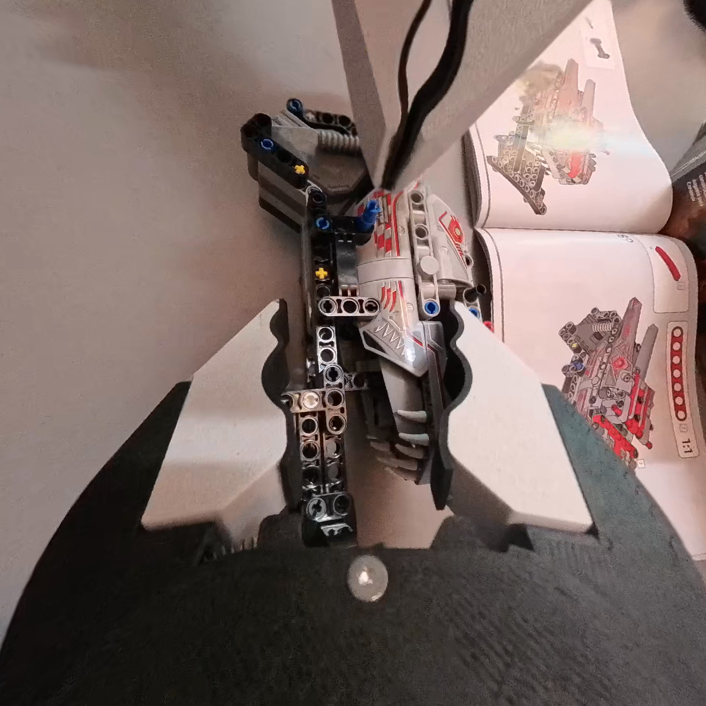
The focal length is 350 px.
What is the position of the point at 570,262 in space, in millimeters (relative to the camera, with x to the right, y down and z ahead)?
(126, -53, 194)

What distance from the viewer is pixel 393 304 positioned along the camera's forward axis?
132 mm

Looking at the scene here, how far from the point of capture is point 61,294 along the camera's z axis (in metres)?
0.18

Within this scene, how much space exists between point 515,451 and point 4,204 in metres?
0.26

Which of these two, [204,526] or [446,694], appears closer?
[446,694]

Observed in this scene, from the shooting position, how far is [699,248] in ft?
0.64

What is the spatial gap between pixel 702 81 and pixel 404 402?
1.150 ft

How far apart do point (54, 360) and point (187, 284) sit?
0.228 feet

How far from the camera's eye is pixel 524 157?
0.20 metres

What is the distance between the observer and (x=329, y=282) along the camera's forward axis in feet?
0.45

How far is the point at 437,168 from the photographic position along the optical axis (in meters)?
0.21

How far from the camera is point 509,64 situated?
0.07 meters

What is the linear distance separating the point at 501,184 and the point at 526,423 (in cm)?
17.4

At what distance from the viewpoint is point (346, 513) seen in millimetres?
112

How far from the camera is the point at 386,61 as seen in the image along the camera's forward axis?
7.6cm

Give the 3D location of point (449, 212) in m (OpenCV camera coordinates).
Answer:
(0.042, -0.061, 0.146)

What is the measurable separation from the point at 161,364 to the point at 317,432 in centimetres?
10.3

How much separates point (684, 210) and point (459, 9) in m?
0.22

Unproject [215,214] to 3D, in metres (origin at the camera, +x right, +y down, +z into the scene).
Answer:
(-0.075, -0.077, 0.192)
